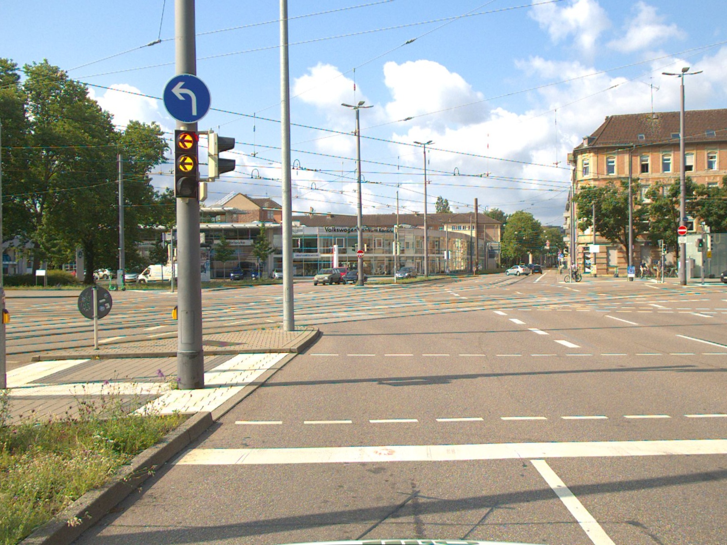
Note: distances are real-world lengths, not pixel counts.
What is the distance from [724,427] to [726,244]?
72.1m

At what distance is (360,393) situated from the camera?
9400mm

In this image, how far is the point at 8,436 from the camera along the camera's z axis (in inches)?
253

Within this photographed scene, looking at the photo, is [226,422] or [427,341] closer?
[226,422]

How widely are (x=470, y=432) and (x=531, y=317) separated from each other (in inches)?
640

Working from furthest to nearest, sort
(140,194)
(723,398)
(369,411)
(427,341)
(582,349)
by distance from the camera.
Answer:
1. (140,194)
2. (427,341)
3. (582,349)
4. (723,398)
5. (369,411)

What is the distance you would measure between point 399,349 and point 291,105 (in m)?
6.20

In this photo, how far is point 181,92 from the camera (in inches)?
367

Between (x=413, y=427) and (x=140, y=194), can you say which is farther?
(x=140, y=194)

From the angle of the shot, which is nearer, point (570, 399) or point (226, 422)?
point (226, 422)

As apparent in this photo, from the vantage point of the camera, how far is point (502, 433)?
6952 millimetres

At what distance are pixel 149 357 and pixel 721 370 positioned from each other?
964 centimetres

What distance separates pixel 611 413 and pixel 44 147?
65639mm

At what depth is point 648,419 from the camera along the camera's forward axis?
7596mm

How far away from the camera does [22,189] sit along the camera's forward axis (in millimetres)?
63000

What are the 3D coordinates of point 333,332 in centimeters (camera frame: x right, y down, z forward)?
(-73, 139, 1797)

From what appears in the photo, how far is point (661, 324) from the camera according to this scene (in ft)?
67.7

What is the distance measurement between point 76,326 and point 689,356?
622 inches

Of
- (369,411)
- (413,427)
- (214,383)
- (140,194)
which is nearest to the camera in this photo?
(413,427)

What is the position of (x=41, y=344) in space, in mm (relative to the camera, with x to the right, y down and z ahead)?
(-6990, 1494, 16115)

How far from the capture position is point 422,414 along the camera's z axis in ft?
26.0

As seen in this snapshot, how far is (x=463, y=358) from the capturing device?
13.1m

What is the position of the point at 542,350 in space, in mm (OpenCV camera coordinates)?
(3558, 1485, 14523)
